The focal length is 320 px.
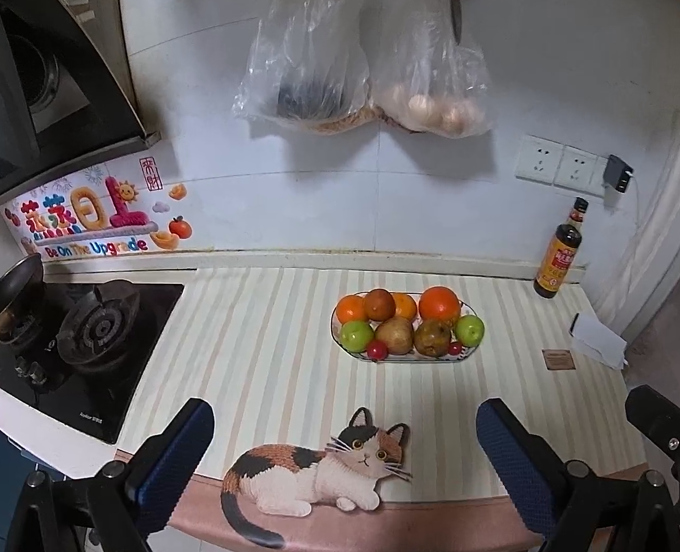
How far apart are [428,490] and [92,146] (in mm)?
812

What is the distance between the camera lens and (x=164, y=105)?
47.5 centimetres

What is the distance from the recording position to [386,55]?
0.364 m

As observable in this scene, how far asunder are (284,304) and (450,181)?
0.402 meters

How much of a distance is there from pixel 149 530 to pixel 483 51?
0.609 meters

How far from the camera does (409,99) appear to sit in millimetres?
377

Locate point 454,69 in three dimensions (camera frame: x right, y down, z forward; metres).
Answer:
(0.149, -0.279, 0.345)

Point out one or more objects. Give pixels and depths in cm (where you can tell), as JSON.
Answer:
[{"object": "pan", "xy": [9, 298]}, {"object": "black stove", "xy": [78, 348], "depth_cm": 52.4}, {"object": "counter", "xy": [446, 406], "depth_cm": 46.5}, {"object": "cat decal", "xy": [319, 466], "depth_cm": 40.3}]

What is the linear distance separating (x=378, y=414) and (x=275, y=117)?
458mm

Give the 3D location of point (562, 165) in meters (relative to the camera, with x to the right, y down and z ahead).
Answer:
(0.425, -0.225, 0.486)

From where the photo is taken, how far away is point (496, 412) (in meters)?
0.094

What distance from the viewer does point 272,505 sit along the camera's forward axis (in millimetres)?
356

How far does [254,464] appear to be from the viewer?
0.403 m

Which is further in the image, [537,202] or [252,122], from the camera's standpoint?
[537,202]

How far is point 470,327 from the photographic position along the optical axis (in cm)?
50.1

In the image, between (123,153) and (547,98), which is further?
(123,153)

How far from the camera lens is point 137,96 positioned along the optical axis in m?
0.454
